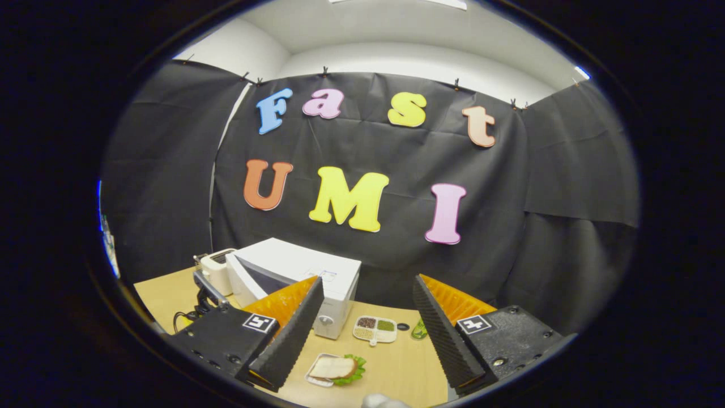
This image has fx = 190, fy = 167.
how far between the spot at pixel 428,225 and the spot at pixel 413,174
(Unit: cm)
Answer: Straight line: 28.2 centimeters.
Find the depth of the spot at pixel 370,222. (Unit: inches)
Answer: It's roughly 33.7 inches from the lens.
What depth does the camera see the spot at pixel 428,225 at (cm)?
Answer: Maybe 80.3 centimeters.
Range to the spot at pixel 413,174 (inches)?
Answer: It's roughly 32.7 inches from the lens.
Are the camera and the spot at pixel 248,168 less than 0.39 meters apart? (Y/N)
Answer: N
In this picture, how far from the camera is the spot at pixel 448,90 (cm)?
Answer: Looks like 76.4 centimeters.
